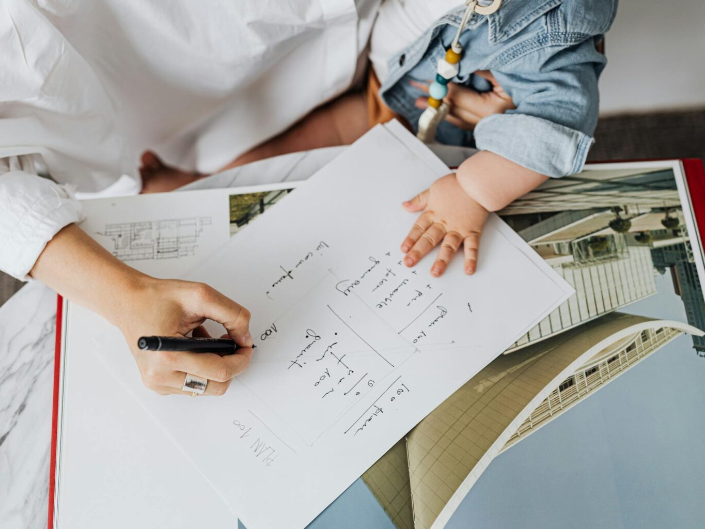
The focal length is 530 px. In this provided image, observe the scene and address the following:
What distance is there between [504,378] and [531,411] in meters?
0.04

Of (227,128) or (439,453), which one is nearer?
(439,453)

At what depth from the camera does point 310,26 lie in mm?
597

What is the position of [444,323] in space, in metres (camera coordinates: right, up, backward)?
(0.09, -0.06, -0.50)

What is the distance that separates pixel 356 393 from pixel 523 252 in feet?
0.72

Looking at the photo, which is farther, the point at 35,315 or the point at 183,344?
the point at 35,315

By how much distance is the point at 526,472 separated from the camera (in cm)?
47

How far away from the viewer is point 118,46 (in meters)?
0.58

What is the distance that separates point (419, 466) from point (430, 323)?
5.0 inches

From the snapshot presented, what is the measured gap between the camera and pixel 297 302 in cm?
51

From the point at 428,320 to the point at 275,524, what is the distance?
221 mm

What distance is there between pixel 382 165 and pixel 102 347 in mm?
328

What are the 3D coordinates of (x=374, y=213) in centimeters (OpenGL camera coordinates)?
(2, 5, -54)

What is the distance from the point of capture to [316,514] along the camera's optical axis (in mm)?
448

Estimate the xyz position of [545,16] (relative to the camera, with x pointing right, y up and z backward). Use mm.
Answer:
(188, 241, -520)

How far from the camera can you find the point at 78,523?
0.45m

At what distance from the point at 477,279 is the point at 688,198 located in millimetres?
245

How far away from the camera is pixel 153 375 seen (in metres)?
0.45

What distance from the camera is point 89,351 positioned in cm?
50

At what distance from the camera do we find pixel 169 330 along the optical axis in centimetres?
46

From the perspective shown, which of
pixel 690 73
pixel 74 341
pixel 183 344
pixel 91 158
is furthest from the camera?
pixel 690 73

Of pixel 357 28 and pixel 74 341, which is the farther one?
pixel 357 28

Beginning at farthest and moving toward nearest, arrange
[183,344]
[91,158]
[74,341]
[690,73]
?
[690,73], [91,158], [74,341], [183,344]
